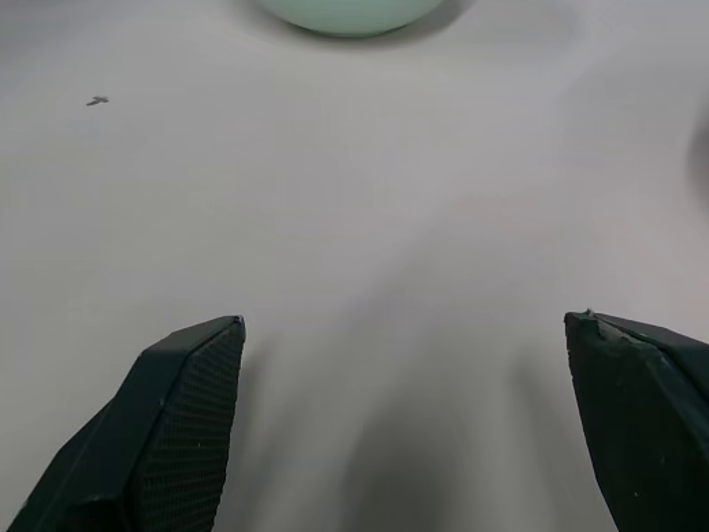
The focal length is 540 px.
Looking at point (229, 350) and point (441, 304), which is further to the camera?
point (441, 304)

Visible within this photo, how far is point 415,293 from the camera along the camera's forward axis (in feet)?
0.485

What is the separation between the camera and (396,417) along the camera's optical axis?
125mm

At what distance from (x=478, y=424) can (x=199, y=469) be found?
2.80 inches

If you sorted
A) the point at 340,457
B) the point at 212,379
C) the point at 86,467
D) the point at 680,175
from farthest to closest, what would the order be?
1. the point at 680,175
2. the point at 340,457
3. the point at 212,379
4. the point at 86,467

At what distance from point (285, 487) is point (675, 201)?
160 mm

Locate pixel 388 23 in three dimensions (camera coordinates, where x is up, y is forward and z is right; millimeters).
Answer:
(106, 237, 15)

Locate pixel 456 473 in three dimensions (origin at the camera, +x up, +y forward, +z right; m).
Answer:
(-0.046, 0.117, 0.022)

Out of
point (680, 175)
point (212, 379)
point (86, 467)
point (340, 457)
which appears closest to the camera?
point (86, 467)

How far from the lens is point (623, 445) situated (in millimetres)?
78

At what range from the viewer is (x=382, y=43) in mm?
253

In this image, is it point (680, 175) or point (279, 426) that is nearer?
point (279, 426)

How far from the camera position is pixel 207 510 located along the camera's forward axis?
0.078 m

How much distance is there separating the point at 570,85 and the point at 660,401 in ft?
0.647

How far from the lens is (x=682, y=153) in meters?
0.202

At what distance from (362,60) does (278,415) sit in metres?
0.173

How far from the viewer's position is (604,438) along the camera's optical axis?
0.277 feet

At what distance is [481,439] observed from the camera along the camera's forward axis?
0.400 ft

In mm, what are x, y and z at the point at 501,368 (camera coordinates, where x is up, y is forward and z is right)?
(-26, 133, 36)

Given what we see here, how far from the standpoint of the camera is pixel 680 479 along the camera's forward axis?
64 mm

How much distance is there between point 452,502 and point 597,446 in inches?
1.51

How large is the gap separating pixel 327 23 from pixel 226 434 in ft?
0.647

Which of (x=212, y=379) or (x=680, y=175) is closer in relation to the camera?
(x=212, y=379)
